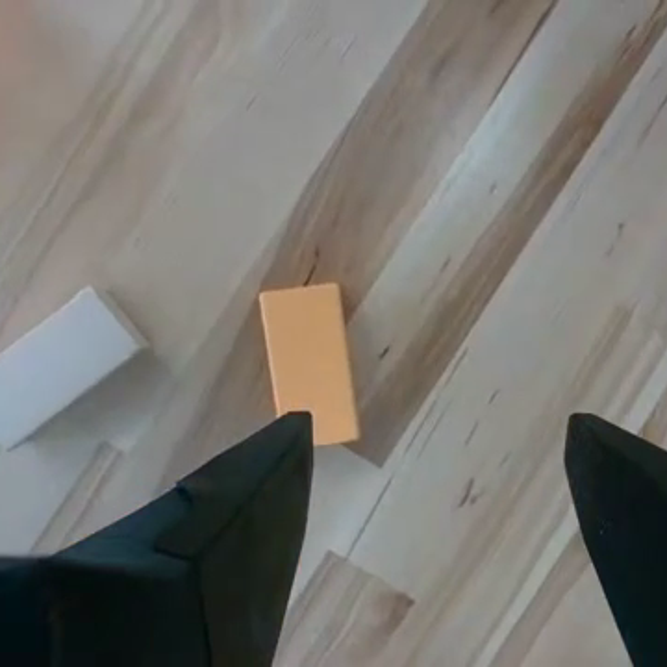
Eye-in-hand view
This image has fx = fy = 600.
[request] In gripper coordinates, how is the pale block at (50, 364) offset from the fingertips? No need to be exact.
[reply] 5 inches left / 1 inch down / 4 inches forward
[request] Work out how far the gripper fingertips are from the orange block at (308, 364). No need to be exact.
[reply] 5 inches
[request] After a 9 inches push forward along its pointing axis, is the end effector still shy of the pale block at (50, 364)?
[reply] no
